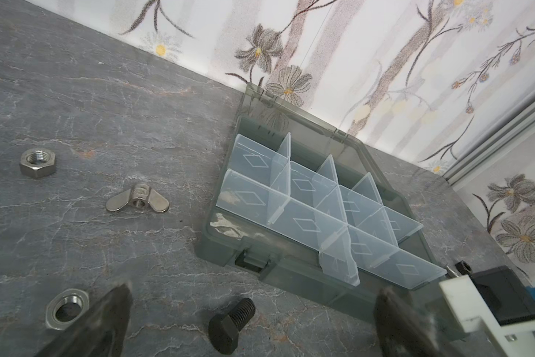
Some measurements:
My fingers vs the dividers seen at [305, 223]: how far apart, left to right?
(A) right by 6.3 centimetres (B) left by 6.3 centimetres
-> (A)
Forward gap along the approach axis between gripper tips and the dividers seen at [305, 223]?
(A) 15.4 centimetres (B) 8.2 centimetres
-> (A)
